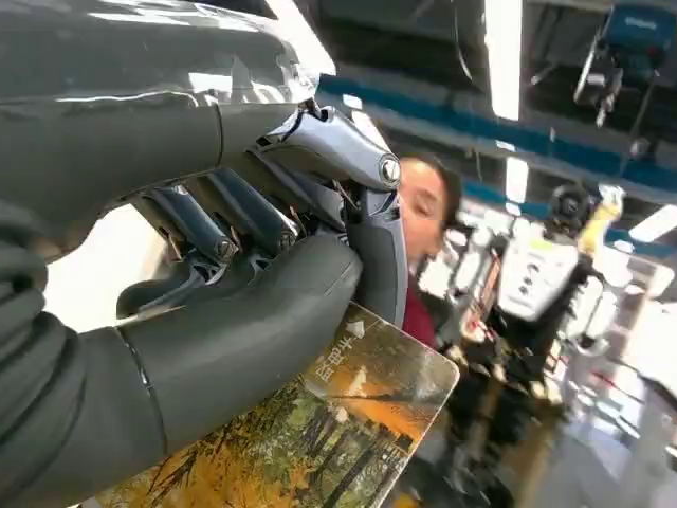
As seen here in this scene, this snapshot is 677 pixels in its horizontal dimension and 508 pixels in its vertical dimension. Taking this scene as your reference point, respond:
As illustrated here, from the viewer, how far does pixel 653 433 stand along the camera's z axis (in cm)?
241.3

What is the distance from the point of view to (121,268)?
528mm

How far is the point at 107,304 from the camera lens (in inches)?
20.90

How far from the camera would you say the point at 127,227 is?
51.4 centimetres

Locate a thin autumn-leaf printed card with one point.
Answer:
[332,434]
